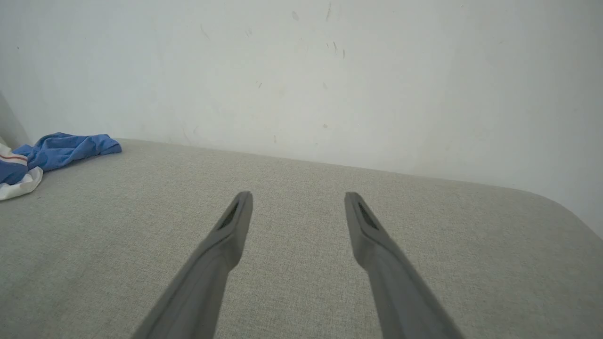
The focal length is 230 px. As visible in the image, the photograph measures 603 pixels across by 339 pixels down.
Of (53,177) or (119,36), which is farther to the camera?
(119,36)

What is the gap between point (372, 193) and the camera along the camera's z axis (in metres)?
0.381

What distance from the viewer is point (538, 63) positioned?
1.292 ft

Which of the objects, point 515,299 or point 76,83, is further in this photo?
point 76,83

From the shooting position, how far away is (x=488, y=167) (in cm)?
51.5

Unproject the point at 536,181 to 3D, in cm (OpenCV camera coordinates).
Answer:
(53.3, 2.8, 50.4)

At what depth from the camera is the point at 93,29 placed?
1.848 feet

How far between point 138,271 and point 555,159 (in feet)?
2.497

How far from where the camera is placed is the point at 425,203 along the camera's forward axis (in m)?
0.368

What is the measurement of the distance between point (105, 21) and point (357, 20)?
1.973 feet

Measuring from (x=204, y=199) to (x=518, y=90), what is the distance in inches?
23.36

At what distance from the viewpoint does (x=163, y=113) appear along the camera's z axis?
650 mm

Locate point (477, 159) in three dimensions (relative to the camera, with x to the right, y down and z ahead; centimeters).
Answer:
(39.7, -2.0, 51.2)

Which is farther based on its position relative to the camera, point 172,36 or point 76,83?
point 76,83

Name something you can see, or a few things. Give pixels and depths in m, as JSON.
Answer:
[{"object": "garment", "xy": [61, 148], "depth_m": 0.458}]

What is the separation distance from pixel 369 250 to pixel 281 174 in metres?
0.349

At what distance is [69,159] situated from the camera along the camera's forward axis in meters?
0.433

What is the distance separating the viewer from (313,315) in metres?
0.212
